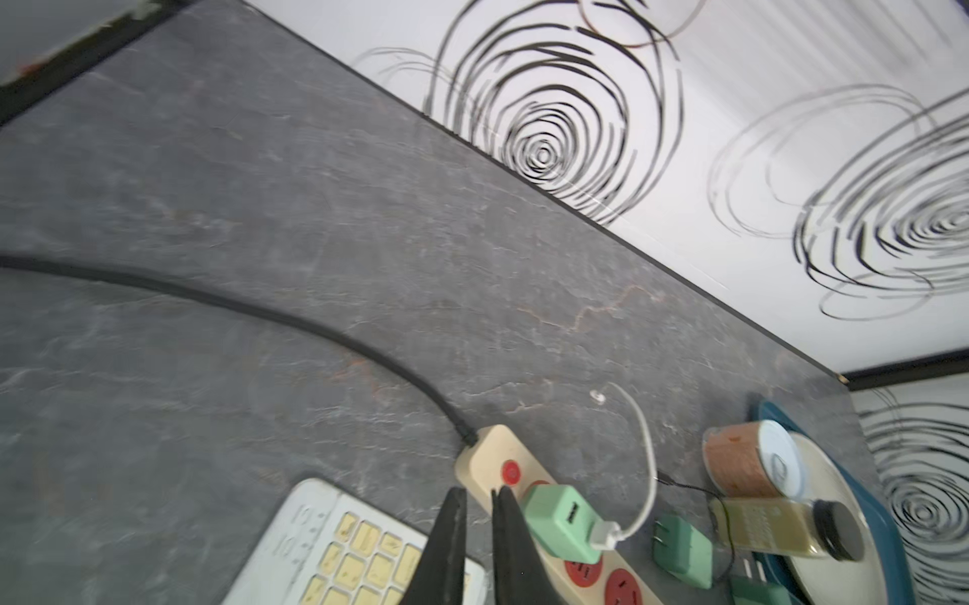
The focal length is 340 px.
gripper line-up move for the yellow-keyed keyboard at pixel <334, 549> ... Left 0.091 m, then down 0.134 m.
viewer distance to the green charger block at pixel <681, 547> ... 0.302 m.
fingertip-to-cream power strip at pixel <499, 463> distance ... 0.169 m.
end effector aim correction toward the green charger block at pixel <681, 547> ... Right 0.179 m, then down 0.229 m.
